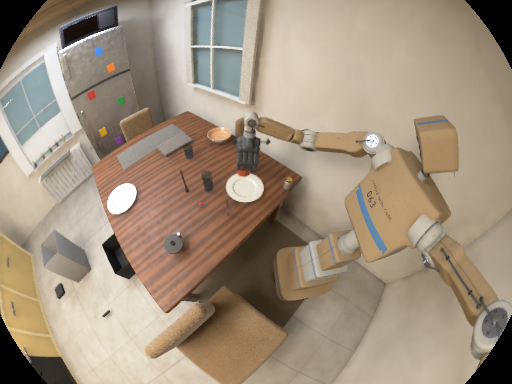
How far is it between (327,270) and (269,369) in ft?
3.758

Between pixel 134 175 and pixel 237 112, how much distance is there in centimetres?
112.8

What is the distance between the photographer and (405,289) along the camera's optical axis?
1074 millimetres

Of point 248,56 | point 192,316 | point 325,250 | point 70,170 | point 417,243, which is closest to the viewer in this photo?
point 417,243

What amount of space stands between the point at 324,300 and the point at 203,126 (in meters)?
2.175

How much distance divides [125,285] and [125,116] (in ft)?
6.414

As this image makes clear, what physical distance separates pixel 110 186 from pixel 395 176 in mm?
1796

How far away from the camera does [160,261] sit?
0.810 metres

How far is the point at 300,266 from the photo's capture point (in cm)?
116.1

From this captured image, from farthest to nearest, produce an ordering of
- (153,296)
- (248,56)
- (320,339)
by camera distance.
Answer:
1. (320,339)
2. (248,56)
3. (153,296)

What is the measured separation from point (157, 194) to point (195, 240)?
464mm

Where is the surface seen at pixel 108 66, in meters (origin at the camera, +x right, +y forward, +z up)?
(-1.565, 0.964, 1.331)

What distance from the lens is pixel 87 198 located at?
1.733 m

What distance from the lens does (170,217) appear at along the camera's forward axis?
0.986m

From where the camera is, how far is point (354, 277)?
1543mm

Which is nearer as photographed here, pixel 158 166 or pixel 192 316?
pixel 192 316

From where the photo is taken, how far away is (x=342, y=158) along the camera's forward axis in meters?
1.149

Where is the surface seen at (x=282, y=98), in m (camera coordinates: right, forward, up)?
(0.205, 1.175, 0.722)

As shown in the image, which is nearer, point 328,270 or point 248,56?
point 328,270

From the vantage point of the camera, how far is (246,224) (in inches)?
40.21

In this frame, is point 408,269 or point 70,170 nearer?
point 408,269

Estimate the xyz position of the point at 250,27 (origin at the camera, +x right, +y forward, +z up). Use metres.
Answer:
(-0.039, 0.820, 1.176)

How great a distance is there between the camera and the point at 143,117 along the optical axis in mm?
1678
